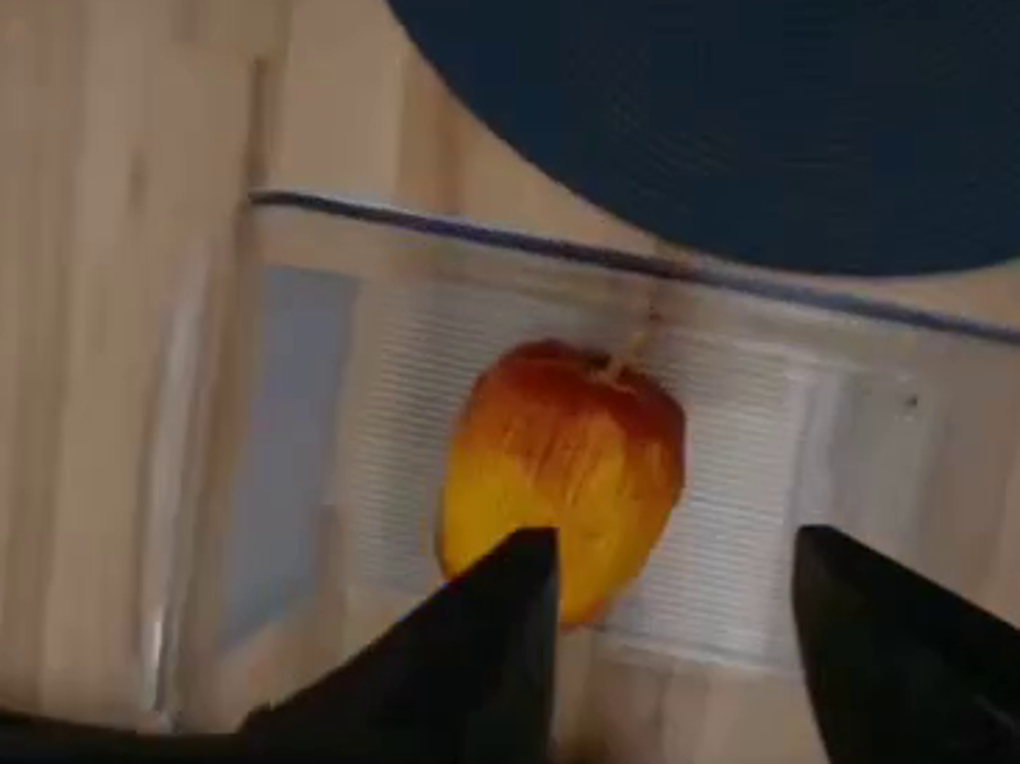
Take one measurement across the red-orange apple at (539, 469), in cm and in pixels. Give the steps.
Physical span ~ 7.0 cm
Edges: (453, 431), (667, 526)
Span in pixels = sqrt((667 - 453)**2 + (526 - 431)**2) = 234 px
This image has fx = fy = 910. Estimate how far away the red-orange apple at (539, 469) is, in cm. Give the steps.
Depth = focal length * physical span / span in pixels = 910 * 7.0 / 234 = 27.2 cm
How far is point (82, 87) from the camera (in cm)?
31.5
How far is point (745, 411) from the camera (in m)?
0.323
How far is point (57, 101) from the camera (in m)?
0.316
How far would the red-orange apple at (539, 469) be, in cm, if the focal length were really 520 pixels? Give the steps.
Depth = focal length * physical span / span in pixels = 520 * 7.0 / 234 = 15.6 cm
